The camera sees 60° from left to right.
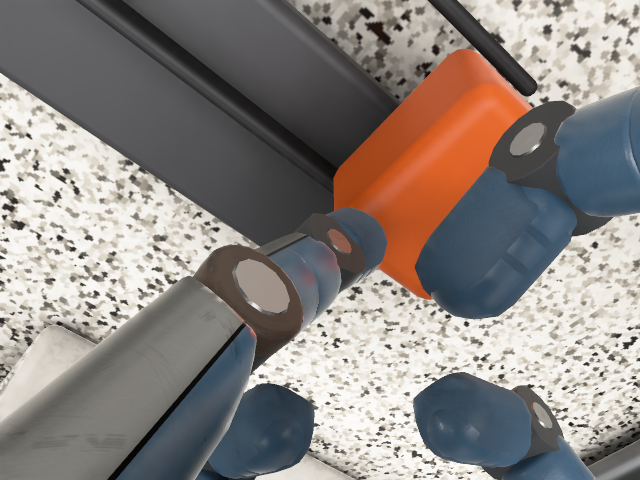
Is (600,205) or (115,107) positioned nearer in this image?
(600,205)

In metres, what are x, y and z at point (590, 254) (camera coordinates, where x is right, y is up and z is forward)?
(0.153, -0.008, 0.314)

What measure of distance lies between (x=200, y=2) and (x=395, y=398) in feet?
0.924

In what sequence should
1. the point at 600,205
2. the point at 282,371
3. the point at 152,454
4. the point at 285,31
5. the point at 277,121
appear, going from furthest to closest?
the point at 282,371 → the point at 277,121 → the point at 285,31 → the point at 600,205 → the point at 152,454

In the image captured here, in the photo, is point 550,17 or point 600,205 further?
point 550,17

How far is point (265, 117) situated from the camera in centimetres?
23.2

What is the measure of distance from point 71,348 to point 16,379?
0.037 meters

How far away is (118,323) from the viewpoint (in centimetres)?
34.7

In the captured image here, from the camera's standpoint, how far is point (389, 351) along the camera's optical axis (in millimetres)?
359

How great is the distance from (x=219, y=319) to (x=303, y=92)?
0.164 metres

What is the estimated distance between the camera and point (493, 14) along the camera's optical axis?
0.794 ft

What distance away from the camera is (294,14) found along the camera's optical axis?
8.67 inches

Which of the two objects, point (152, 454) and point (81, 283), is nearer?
point (152, 454)

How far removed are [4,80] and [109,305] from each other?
14.1 centimetres

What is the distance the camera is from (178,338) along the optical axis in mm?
80

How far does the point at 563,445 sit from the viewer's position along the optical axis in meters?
0.149

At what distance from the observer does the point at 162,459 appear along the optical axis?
2.63 inches

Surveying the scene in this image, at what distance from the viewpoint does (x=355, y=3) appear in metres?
0.240

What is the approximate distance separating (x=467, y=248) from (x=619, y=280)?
264 millimetres

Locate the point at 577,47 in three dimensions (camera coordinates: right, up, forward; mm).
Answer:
(116, 87, 250)

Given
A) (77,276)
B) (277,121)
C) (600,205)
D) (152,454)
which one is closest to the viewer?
(152,454)

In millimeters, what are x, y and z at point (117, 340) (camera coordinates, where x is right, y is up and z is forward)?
(-29, -14, 79)
